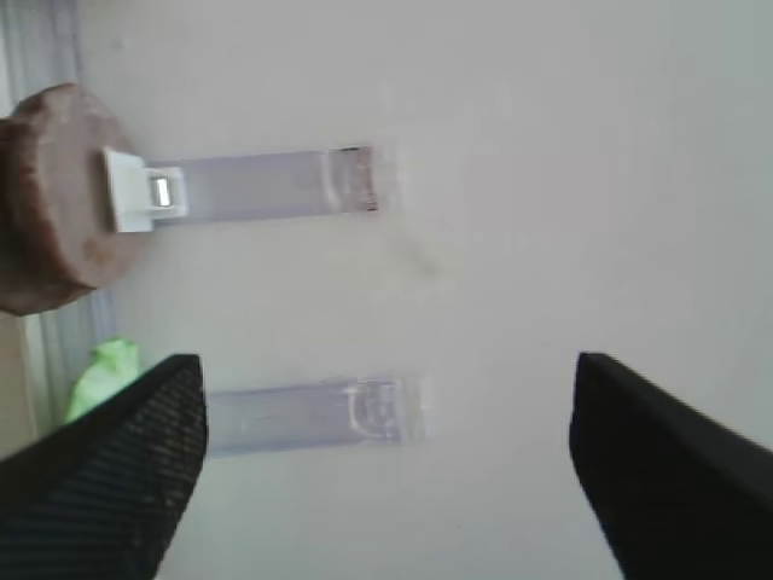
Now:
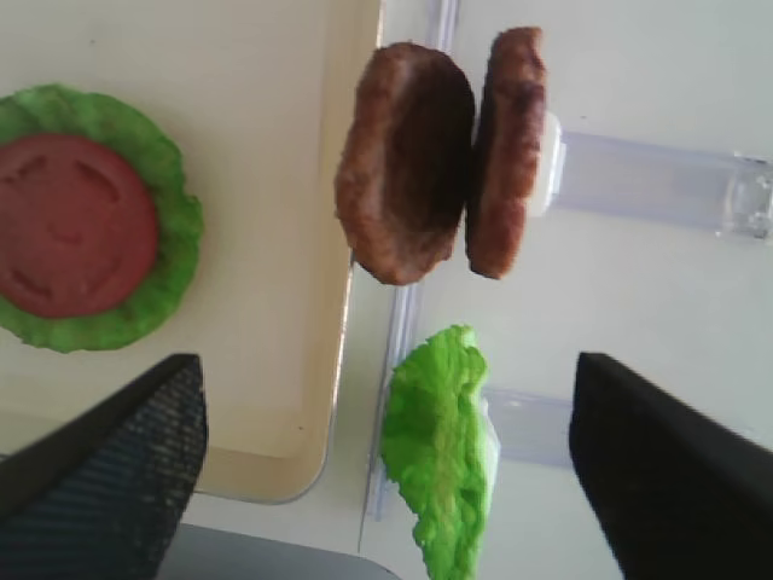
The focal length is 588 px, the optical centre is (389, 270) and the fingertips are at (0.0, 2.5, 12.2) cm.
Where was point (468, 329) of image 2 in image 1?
[130, 344]
